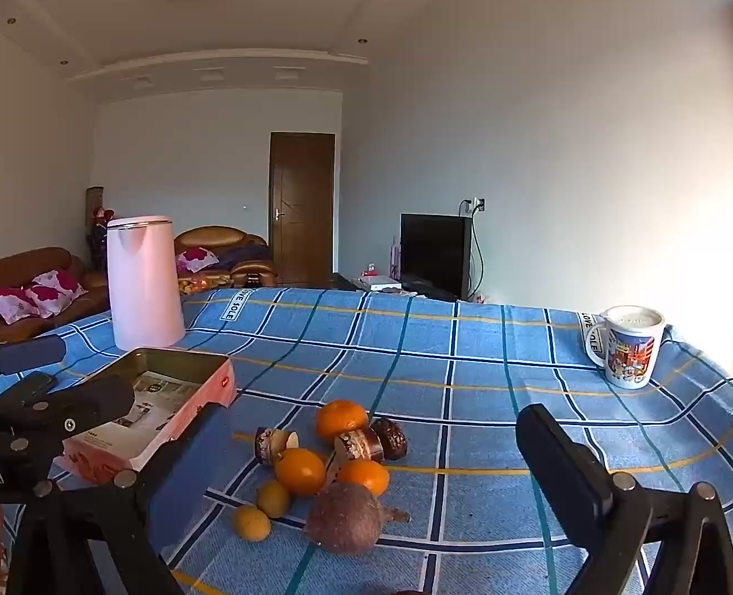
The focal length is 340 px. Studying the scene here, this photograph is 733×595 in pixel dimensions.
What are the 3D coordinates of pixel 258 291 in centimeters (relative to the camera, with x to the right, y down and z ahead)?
(-20.3, -1.2, 62.3)

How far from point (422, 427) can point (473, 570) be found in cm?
17.0

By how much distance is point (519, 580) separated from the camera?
13.8 centimetres

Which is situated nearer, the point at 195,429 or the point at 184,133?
the point at 195,429

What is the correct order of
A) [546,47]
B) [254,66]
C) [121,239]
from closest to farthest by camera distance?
[121,239], [546,47], [254,66]

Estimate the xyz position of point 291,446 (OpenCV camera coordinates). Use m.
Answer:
(-0.061, 0.119, 0.252)

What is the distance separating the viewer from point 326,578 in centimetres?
15.3

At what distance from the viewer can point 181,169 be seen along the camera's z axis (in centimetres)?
372.2

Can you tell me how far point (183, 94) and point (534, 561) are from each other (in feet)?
16.59

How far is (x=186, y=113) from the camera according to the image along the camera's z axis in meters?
3.56

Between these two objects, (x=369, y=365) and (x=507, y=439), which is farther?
(x=369, y=365)

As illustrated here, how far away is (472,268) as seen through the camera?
6.066 feet

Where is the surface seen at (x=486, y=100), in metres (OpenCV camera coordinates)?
(0.661, -1.102, 1.596)

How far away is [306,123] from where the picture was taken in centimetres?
419.1

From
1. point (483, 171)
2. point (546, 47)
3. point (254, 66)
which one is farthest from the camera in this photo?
point (254, 66)

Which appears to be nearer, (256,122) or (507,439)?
(507,439)

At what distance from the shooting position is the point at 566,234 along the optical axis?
1254mm

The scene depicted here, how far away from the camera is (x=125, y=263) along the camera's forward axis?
1.436ft

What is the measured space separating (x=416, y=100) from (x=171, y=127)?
3233 mm

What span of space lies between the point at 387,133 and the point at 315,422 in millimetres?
3079

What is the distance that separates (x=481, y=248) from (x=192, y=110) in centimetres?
404.8

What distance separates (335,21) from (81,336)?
3.33m

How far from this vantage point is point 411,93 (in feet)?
7.85
